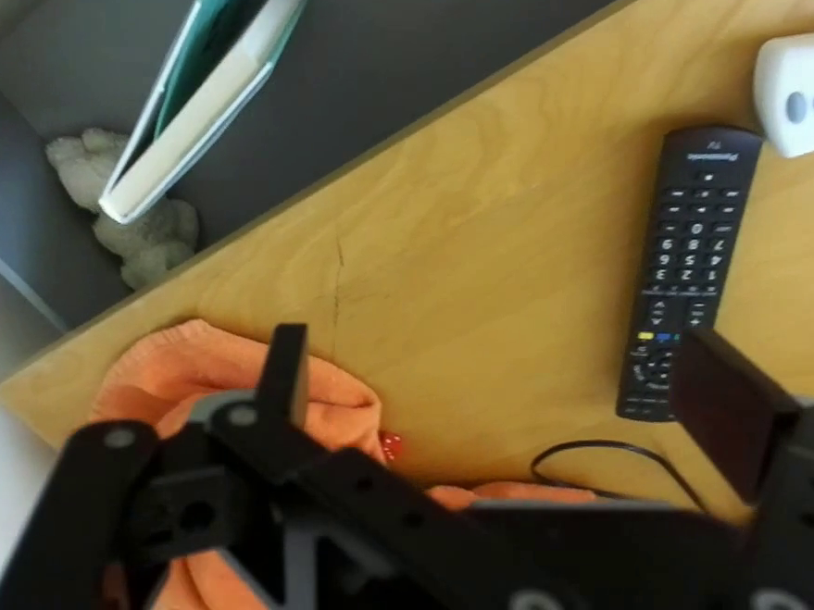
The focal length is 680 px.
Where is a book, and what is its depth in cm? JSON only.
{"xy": [211, 79], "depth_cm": 40.5}
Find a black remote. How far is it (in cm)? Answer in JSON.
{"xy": [709, 153], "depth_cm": 36.5}
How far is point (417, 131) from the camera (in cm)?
40.6
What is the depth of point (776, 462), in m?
0.10
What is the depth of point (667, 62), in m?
0.37
